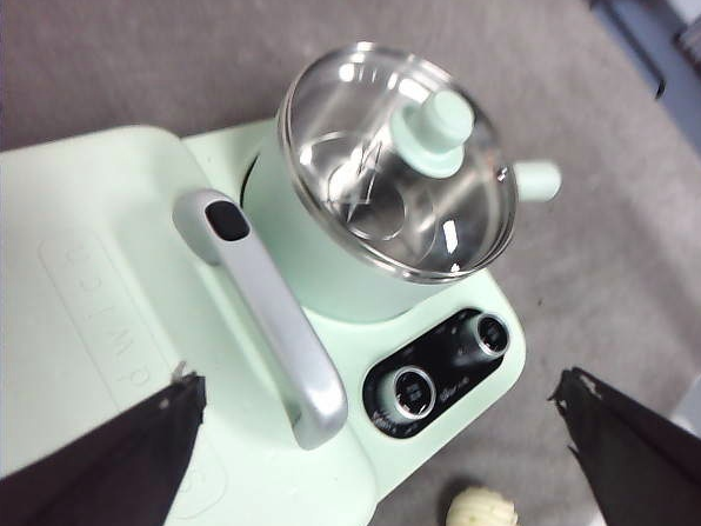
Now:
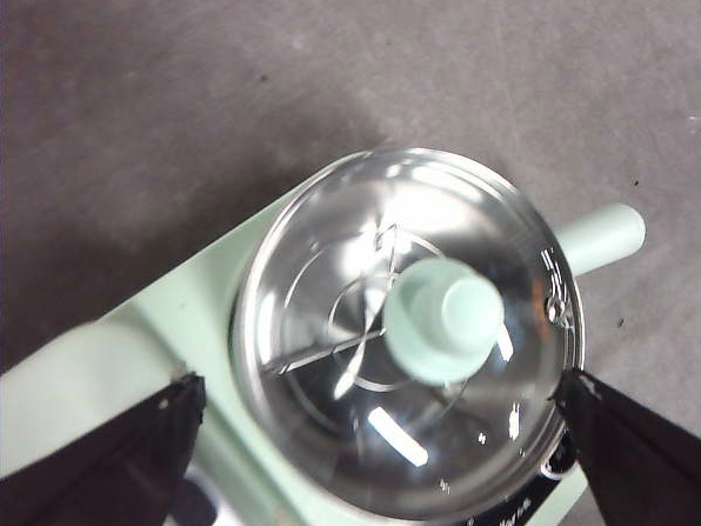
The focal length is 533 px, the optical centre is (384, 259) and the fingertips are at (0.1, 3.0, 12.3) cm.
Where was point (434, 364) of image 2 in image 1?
[426, 158]
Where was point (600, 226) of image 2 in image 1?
[529, 171]
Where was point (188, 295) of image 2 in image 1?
[215, 156]
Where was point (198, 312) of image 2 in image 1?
[221, 169]
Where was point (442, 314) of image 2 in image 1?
[432, 114]
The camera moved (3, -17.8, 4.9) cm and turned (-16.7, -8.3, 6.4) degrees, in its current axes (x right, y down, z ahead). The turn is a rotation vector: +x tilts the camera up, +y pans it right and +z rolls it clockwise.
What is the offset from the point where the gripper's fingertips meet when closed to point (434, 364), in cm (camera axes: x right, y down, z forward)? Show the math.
Same point in image 1: (426, 158)
Lens distortion: small
With the camera's turn undone = (426, 158) rotated by (16.7, 8.3, -6.4) degrees = (492, -32)
Disparity in y = -32 - 364 = -396 px
Pixels from centre = -32 - 259 = -291 px
Depth = (focal length * move down - pixels from centre * move ahead) / disparity = (533 * (-17.8) - (-291) * 4.9) / (-396) = (-9487.4 - (-1425.9)) / (-396) = -8061.5 / (-396) = 20.4 cm
Right of the camera = (x - centre x) * depth / focal length = (434 - 384) * 20.4 / 533 = 1.9 cm
Down from the camera = (y - centre y) * depth / focal length = (364 - 259) * 20.4 / 533 = 4.0 cm
From the fingertips = (right, down, depth) - fingertips = (1.9, 4.0, 20.4) - (0.1, 3.0, 12.3) = (1.8, 1.0, 8.1) cm
Between the fingers? no
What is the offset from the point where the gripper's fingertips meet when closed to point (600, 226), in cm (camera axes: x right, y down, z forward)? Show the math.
Same point in image 1: (529, 171)
Lens distortion: small
With the camera's turn undone = (529, 171) rotated by (16.7, 8.3, -6.4) degrees = (615, -36)
Disparity in y = -36 - 226 = -262 px
Pixels from centre = -36 - 259 = -295 px
Depth = (focal length * move down - pixels from centre * move ahead) / disparity = (533 * (-17.8) - (-295) * 4.9) / (-262) = (-9487.4 - (-1445.5)) / (-262) = -8041.9 / (-262) = 30.7 cm
Right of the camera = (x - centre x) * depth / focal length = (600 - 384) * 30.7 / 533 = 12.4 cm
Down from the camera = (y - centre y) * depth / focal length = (226 - 259) * 30.7 / 533 = -1.9 cm
From the fingertips = (right, down, depth) - fingertips = (12.4, -1.9, 30.7) - (0.1, 3.0, 12.3) = (12.3, -4.9, 18.4) cm
Between the fingers? no
